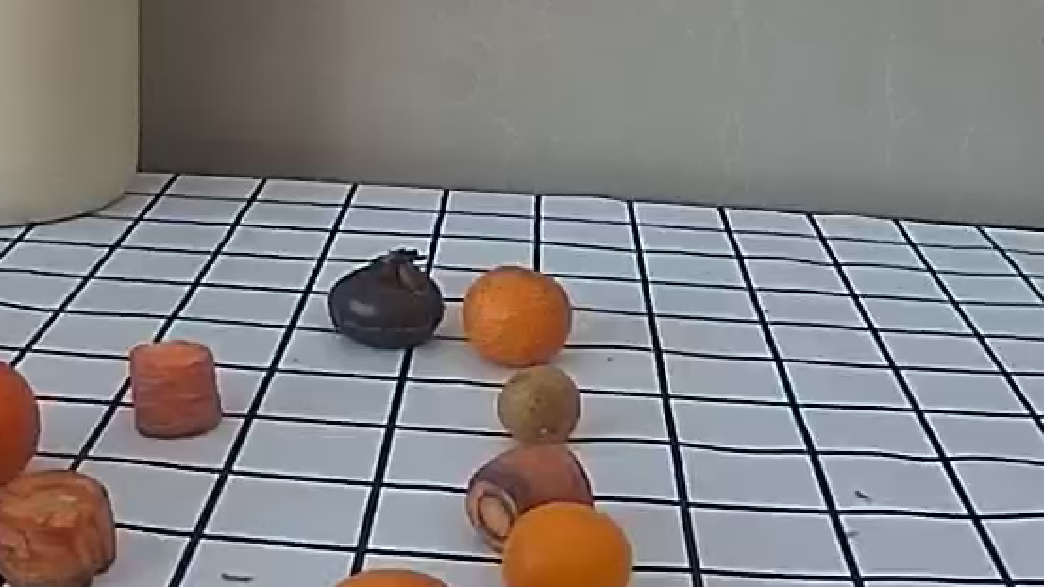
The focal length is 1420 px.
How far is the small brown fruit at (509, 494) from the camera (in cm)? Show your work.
Physical size: about 3.4 cm
Endpoints: (469, 514), (578, 462)
Apparent size = sqrt((578 - 469)^2 + (514 - 462)^2) = 121 px
Depth = focal length * physical size / apparent size = 1420 * 3.4 / 121 = 39.9 cm
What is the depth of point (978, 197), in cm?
74.2
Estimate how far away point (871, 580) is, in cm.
38.5
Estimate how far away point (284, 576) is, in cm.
38.4
